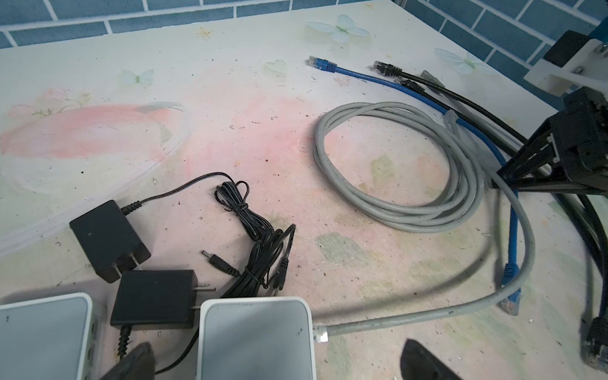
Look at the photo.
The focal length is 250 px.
### Is the point at [103, 169] farther from the camera than the point at [188, 8], or is it the other way around?
the point at [188, 8]

### Which is the far one, the point at [245, 352] or the point at [178, 276]?
the point at [178, 276]

### The point at [103, 169] is how far from the point at [245, 352] in m?
0.220 m

### the point at [171, 227] vs the point at [528, 179], which is further away
the point at [528, 179]

### Work out how far the point at [273, 306] is from the camera's viewpoint. Answer in m.
0.159 m

### Measure how far the point at [188, 8] and the point at [273, 306] are from each other. Answer in m.
0.493 m

